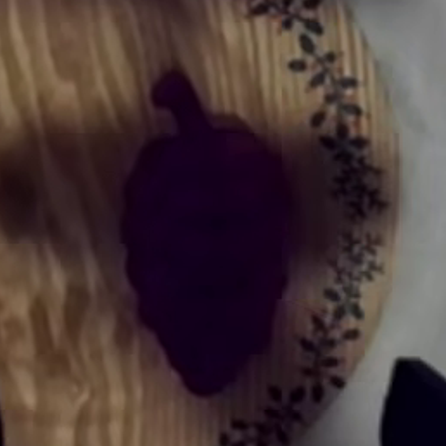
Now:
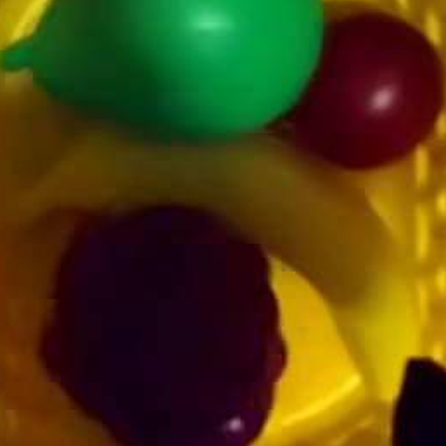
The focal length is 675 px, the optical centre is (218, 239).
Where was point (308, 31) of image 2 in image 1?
out of view
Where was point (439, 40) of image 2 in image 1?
out of view
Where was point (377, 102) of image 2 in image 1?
out of view
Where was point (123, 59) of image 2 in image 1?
out of view
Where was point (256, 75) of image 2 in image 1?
out of view
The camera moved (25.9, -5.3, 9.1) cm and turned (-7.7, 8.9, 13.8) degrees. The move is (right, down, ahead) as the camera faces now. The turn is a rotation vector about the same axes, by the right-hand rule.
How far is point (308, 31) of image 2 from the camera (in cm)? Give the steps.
Same point in image 1: out of view, so can't triangulate
Depth ≈ 15.2 cm
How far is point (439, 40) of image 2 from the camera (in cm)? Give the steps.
Same point in image 1: out of view, so can't triangulate
Depth ≈ 18.7 cm
